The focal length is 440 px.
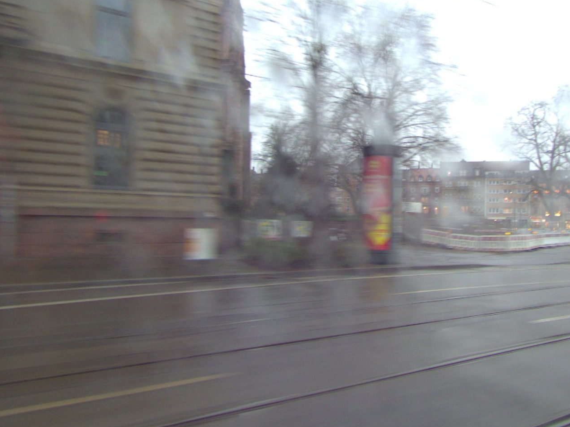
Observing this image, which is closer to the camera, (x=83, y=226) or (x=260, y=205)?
(x=83, y=226)

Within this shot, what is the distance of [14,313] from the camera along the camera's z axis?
15.9m

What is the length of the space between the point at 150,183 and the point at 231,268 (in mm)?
5918

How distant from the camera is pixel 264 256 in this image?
14.3m

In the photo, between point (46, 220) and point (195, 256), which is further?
point (46, 220)

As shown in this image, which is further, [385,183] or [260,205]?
[260,205]

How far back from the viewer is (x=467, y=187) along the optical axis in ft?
97.7

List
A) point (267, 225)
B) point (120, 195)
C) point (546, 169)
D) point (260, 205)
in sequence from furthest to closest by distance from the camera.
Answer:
1. point (546, 169)
2. point (260, 205)
3. point (267, 225)
4. point (120, 195)

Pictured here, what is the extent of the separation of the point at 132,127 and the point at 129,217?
11.1 feet

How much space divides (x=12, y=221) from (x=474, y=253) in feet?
85.0

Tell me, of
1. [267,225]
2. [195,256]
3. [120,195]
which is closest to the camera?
[195,256]

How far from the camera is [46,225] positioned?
16.5 meters

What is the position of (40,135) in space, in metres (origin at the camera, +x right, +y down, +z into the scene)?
(-8.48, -2.63, 16.62)

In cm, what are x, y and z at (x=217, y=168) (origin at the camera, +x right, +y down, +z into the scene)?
(-344, -223, 2357)

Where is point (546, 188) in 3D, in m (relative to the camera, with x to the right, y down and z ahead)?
(36.65, -3.46, 58.63)

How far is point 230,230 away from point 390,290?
9.67m

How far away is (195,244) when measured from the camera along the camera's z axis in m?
13.0

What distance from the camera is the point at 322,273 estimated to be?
1416 cm

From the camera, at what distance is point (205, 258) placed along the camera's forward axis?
42.8ft

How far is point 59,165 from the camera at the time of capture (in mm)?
16870

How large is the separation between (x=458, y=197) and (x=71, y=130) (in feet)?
77.7

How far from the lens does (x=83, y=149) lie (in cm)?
1726

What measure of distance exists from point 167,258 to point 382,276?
27.2 ft
